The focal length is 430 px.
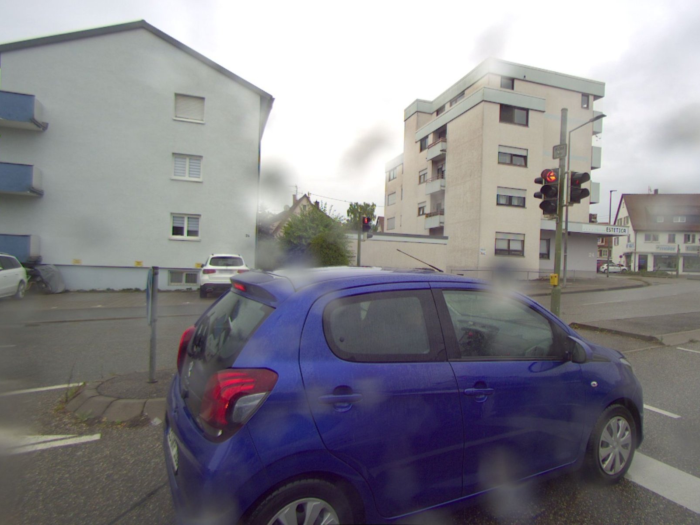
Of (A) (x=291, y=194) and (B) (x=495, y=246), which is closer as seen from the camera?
(B) (x=495, y=246)

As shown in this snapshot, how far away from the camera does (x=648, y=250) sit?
65005mm

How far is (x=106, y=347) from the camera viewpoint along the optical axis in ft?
63.2

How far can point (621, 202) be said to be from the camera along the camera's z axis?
70146 millimetres

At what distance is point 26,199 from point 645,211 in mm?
77353

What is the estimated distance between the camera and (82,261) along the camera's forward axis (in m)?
19.1

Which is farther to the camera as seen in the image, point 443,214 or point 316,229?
point 443,214

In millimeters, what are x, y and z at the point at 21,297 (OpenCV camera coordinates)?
(-10699, 1107, 14670)

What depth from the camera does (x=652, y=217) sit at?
6559cm

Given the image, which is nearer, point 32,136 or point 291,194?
point 32,136

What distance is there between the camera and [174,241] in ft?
65.9

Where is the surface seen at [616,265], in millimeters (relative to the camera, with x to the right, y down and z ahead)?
(42095, 418, 65824)

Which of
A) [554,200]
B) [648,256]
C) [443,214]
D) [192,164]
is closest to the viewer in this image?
[554,200]

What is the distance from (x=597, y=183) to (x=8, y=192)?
3747cm

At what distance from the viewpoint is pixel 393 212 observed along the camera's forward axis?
48.6 meters

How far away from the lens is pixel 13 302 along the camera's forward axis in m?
12.8

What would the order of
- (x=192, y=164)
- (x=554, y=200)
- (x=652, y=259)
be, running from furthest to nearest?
(x=652, y=259)
(x=192, y=164)
(x=554, y=200)

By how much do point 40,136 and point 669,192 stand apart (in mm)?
82395

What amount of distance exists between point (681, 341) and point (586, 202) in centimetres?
2970

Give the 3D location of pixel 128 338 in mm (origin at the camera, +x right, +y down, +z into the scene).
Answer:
(-9694, 3215, 19508)

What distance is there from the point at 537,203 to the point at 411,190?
32309mm

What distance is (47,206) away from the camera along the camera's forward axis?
18682 mm

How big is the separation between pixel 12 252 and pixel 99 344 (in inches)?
187
